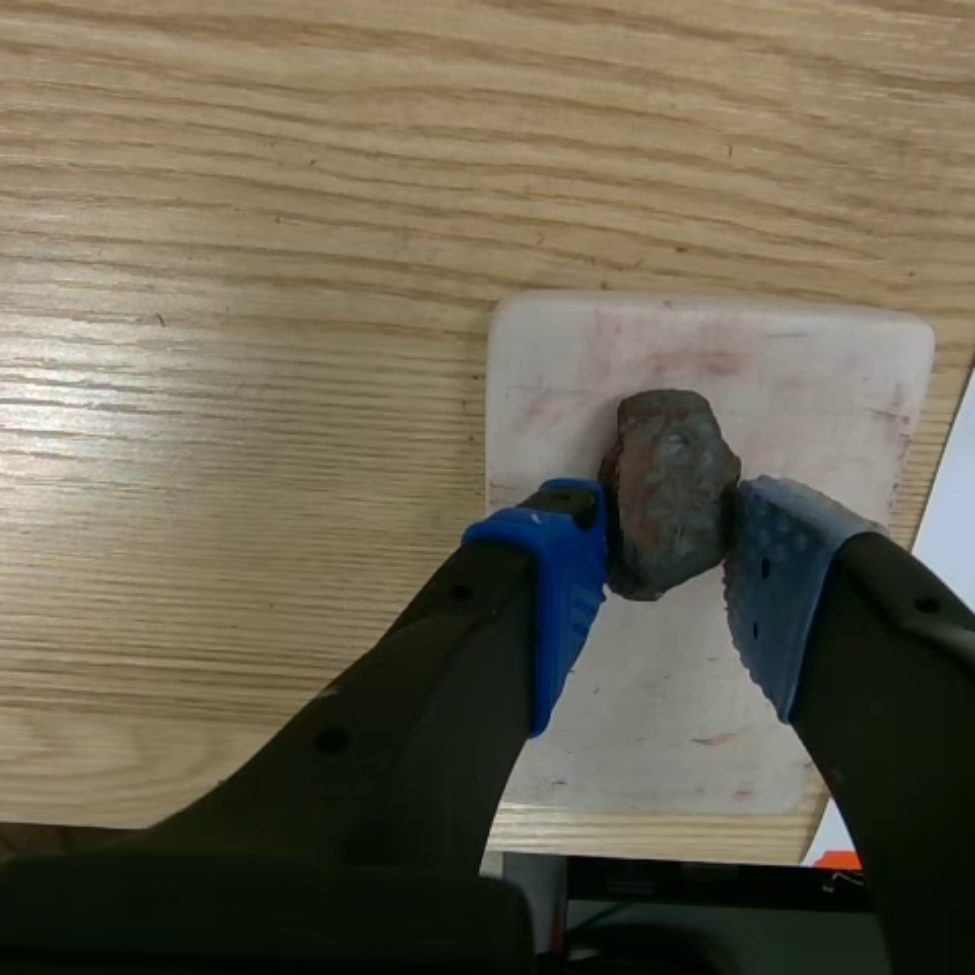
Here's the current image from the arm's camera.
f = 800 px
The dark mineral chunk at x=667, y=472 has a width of 19 mm.
